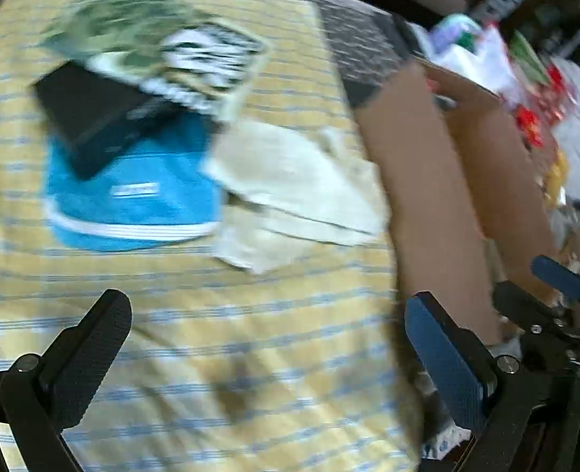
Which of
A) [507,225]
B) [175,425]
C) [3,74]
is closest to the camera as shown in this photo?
[175,425]

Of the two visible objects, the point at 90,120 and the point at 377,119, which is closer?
the point at 90,120

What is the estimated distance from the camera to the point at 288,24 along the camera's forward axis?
46.4cm

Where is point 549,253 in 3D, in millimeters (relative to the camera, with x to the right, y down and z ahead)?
(413, 41, 405)

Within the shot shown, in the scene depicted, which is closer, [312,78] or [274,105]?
[274,105]

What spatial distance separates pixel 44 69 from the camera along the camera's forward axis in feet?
0.879

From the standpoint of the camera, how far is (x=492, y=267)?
482 mm

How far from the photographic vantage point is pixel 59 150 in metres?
0.256

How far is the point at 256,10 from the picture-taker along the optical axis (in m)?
0.442

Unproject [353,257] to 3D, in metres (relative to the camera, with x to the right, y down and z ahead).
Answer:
(0.064, 0.023, 0.333)

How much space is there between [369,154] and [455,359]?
1.278ft

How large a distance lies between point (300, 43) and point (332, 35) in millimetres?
97

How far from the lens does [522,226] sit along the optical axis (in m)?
0.448

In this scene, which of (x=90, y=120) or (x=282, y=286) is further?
(x=282, y=286)

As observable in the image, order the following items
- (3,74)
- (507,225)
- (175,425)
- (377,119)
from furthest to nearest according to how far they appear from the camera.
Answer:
(507,225) > (377,119) > (3,74) > (175,425)

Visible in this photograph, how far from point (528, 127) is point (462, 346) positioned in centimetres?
54.6

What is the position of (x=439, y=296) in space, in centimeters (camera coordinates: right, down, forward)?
(16.7, 7.1, 33.8)

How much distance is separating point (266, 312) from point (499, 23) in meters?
2.435

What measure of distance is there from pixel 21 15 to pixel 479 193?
79.3 cm

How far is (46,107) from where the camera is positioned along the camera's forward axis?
7.86 inches

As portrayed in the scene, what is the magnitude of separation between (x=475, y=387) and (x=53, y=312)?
0.252 meters

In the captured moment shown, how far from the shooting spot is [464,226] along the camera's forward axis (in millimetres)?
301

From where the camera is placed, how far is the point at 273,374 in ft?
0.812
